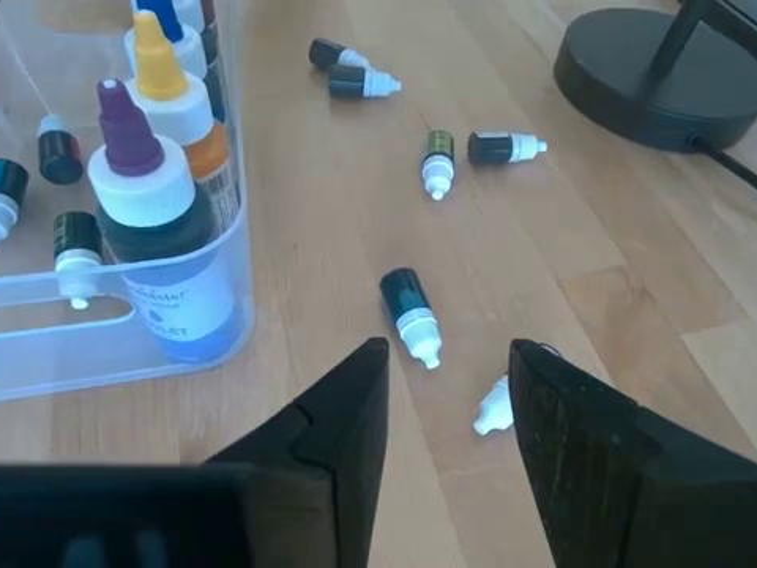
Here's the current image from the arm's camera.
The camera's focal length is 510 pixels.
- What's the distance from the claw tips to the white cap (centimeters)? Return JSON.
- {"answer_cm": 10.7}
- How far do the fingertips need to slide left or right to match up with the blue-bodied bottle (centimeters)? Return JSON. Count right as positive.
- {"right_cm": -0.9}
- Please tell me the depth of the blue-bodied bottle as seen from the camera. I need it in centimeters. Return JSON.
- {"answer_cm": 23.0}
